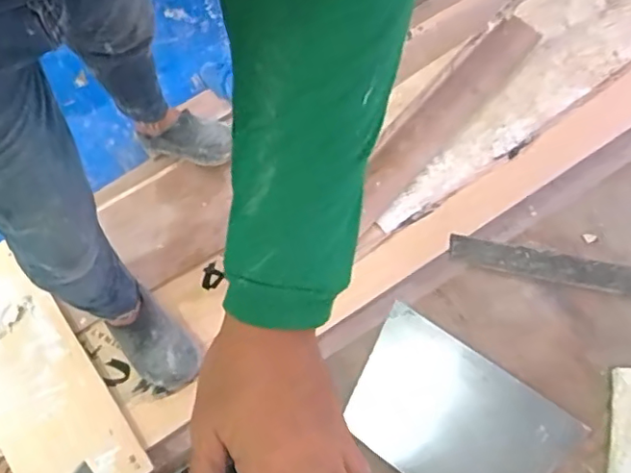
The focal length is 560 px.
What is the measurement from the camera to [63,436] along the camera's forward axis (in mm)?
964

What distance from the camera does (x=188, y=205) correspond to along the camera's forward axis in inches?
46.42

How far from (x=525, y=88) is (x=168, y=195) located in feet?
2.937

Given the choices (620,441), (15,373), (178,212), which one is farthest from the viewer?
(178,212)

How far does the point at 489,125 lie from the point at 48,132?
3.498 feet

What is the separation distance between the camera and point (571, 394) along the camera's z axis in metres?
0.429

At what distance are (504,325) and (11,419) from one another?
899 millimetres

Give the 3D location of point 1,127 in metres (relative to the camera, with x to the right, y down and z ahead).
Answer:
(-0.290, -0.101, 0.477)

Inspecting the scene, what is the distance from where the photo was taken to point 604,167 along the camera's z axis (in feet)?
4.505

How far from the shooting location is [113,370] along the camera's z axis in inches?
41.44

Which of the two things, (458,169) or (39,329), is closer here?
(39,329)

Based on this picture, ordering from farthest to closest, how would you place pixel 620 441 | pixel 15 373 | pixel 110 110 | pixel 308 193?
pixel 110 110 > pixel 15 373 > pixel 620 441 > pixel 308 193

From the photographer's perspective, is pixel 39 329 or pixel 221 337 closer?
pixel 221 337

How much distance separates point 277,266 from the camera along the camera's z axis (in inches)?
12.21

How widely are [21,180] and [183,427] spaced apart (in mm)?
713

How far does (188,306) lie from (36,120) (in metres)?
0.645

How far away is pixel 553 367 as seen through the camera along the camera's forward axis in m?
0.435

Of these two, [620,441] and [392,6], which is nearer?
[392,6]

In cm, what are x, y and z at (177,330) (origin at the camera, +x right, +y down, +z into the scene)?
(-27.5, 18.4, 107.6)

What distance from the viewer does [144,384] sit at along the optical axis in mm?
1061

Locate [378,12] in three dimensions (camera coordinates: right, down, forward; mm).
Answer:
(27, -103, 265)

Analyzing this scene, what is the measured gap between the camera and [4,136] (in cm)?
48.6

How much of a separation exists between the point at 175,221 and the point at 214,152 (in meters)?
0.170
